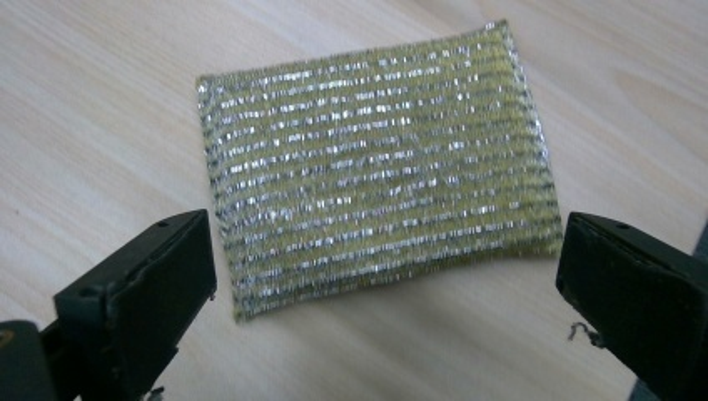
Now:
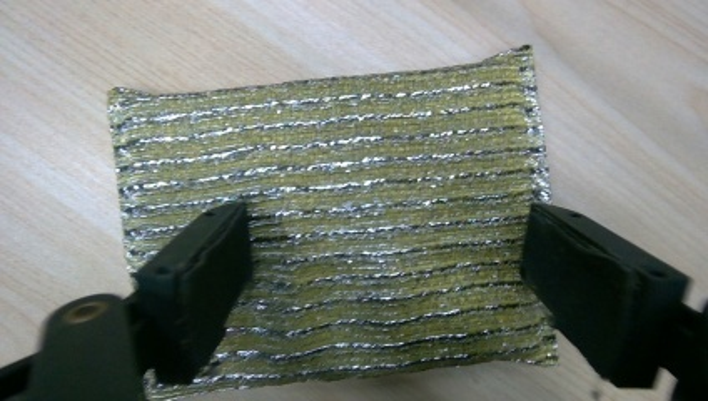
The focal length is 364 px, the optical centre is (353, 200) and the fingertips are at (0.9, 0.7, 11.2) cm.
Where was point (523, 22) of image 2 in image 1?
[481, 20]
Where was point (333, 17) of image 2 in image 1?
[341, 25]
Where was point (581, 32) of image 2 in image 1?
[528, 33]
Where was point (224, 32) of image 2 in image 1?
[257, 37]
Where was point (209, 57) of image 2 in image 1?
[244, 55]
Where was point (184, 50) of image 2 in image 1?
[225, 51]
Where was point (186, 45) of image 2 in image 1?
[226, 47]
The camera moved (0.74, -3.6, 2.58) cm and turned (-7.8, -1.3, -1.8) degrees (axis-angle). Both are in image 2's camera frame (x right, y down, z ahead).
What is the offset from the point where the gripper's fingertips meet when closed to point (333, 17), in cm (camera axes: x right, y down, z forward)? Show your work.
Same point in image 1: (341, 25)
Lens distortion: small
With the camera's turn undone = (341, 25) rotated by (7.8, 1.3, 1.8) degrees = (355, -41)
Parallax in y = -41 − 17 = -58 px
Pixels from centre = -41 − 200 = -241 px
Depth = (focal length × move down − pixels from centre × move ahead) ÷ parallax = (364 × (-3.6) − (-241) × 2.58) ÷ (-58) = (-1310.4 − (-621.78)) ÷ (-58) = -688.62 ÷ (-58) = 11.9 cm
Right of the camera = (x − centre x) × depth ÷ focal length = (333 − 353) × 11.9 ÷ 364 = -0.7 cm
Down from the camera = (y − centre y) × depth ÷ focal length = (17 − 200) × 11.9 ÷ 364 = -6.0 cm
From the fingertips = (right, down, depth) − fingertips = (-0.7, -6.0, 11.9) − (0.9, 0.7, 11.2) = (-1.6, -6.7, 0.7) cm
Between the fingers? no
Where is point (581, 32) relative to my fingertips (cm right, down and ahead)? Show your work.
Same point in image 1: (528, 33)
Lens distortion: small
With the camera's turn undone = (528, 33) rotated by (7.8, 1.3, 1.8) degrees = (559, -27)
Parallax in y = -27 − 32 = -59 px
Pixels from centre = -27 − 200 = -227 px
Depth = (focal length × move down − pixels from centre × move ahead) ÷ parallax = (364 × (-3.6) − (-227) × 2.58) ÷ (-59) = (-1310.4 − (-585.66)) ÷ (-59) = -724.74 ÷ (-59) = 12.3 cm
Right of the camera = (x − centre x) × depth ÷ focal length = (581 − 353) × 12.3 ÷ 364 = 7.7 cm
Down from the camera = (y − centre y) × depth ÷ focal length = (32 − 200) × 12.3 ÷ 364 = -5.7 cm
From the fingertips = (right, down, depth) − fingertips = (7.7, -5.7, 12.3) − (0.9, 0.7, 11.2) = (6.8, -6.4, 1.1) cm
Between the fingers? no
